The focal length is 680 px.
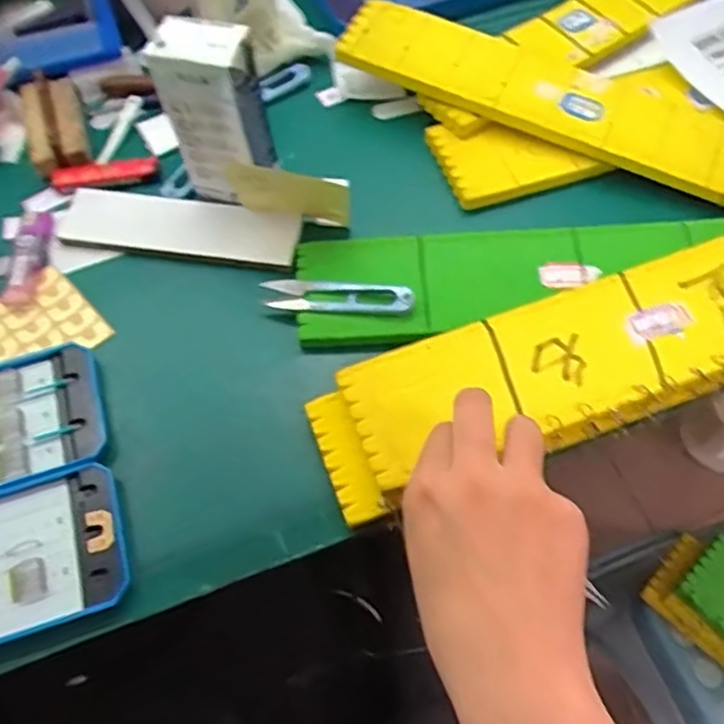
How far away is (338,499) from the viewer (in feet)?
1.29

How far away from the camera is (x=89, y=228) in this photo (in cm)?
47.7

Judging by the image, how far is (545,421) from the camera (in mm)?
393

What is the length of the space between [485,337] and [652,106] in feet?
0.85

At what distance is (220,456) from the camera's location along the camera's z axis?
0.42 m

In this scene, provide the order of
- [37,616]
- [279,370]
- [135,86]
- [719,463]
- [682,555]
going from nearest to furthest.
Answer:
[37,616]
[279,370]
[135,86]
[682,555]
[719,463]

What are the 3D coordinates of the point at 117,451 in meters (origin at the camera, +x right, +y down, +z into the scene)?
(-0.152, 0.055, 0.419)

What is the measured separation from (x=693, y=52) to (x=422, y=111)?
0.740 ft

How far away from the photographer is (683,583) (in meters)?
0.61

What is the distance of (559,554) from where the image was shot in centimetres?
29.6

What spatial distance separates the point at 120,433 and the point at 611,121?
42.1 centimetres

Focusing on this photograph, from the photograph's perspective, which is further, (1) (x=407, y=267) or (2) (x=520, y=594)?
(1) (x=407, y=267)

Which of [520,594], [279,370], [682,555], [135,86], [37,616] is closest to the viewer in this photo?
[520,594]

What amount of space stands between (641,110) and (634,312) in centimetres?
19.9

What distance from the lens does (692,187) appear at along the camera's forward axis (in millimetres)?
494

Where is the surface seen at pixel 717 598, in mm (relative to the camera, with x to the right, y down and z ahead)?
(318, 211, 605)

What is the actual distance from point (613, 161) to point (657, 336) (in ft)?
0.53

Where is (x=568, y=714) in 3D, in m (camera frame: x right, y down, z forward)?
(0.083, 0.142, 0.272)

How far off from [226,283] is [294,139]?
0.15m

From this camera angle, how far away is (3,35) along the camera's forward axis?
473 millimetres

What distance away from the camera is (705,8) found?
0.58 metres

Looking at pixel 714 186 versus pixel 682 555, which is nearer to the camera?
pixel 714 186

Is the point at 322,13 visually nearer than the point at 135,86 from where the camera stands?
No
